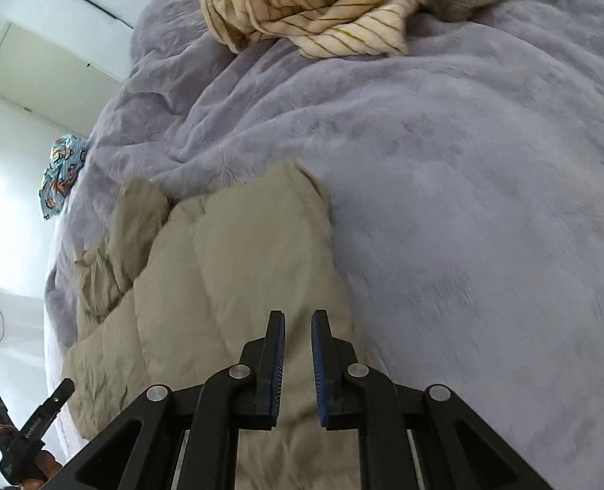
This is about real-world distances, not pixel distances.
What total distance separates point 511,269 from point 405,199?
0.092m

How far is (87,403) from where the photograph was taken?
231mm

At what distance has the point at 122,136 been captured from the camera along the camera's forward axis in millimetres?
470

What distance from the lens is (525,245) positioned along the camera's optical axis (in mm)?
135

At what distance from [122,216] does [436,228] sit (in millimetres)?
315

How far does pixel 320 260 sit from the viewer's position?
168mm

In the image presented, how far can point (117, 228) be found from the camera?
0.872 feet

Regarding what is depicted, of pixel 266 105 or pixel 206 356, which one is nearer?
pixel 206 356

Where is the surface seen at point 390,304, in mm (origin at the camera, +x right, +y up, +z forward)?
(60, -39, 172)

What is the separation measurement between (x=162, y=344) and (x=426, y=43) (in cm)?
40.6

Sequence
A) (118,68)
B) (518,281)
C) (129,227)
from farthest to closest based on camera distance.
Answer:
(118,68)
(129,227)
(518,281)

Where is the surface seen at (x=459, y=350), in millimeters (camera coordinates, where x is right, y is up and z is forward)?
(100, -65, 140)

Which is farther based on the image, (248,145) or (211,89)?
(211,89)

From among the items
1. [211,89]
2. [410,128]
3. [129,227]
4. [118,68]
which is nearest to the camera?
[410,128]

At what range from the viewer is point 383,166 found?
7.97 inches

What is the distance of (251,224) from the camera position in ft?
0.664

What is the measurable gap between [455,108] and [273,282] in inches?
7.92

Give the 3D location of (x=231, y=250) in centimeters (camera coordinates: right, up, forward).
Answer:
(-5.3, -0.4, 20.1)

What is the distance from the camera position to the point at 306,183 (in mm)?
199

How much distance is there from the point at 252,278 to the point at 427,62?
25.9 centimetres

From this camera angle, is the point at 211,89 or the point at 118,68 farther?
the point at 118,68

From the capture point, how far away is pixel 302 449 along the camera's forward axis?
138mm

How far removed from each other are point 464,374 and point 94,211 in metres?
0.679
